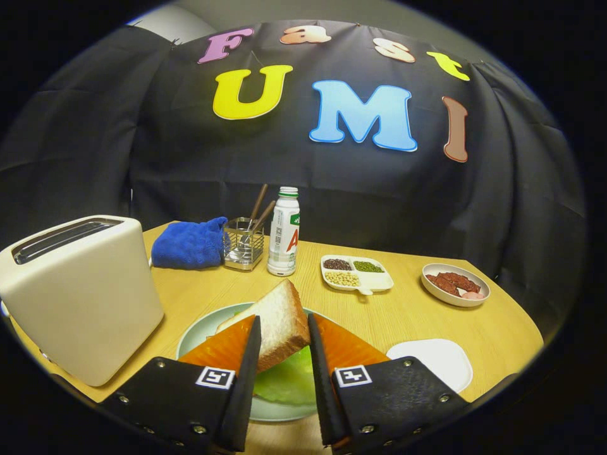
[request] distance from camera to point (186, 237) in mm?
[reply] 406
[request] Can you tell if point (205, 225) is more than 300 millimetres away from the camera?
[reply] Yes
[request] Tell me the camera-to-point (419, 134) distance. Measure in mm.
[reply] 542
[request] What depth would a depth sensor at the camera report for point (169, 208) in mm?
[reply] 711
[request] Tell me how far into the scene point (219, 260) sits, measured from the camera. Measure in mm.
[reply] 414
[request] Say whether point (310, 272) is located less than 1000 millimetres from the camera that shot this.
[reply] Yes
